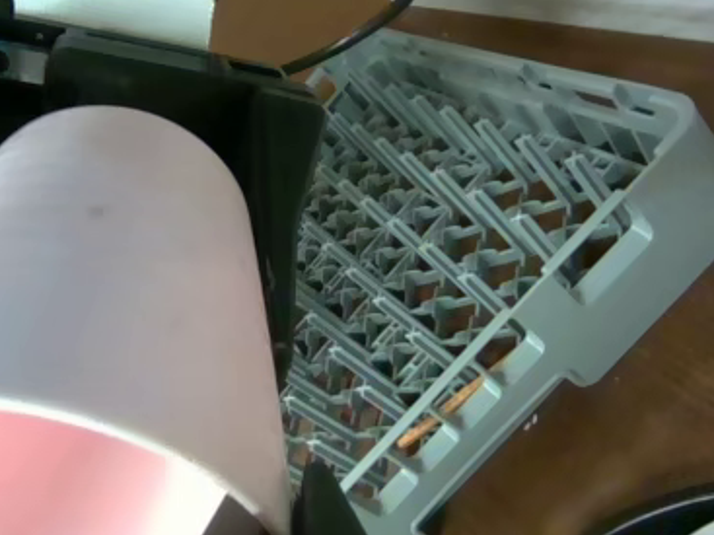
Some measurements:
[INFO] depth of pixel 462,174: 0.633 meters.
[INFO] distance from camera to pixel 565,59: 0.653 meters.
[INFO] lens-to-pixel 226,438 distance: 0.072 meters.
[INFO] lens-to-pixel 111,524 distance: 0.112 meters.
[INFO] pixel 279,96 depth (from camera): 0.159 meters.
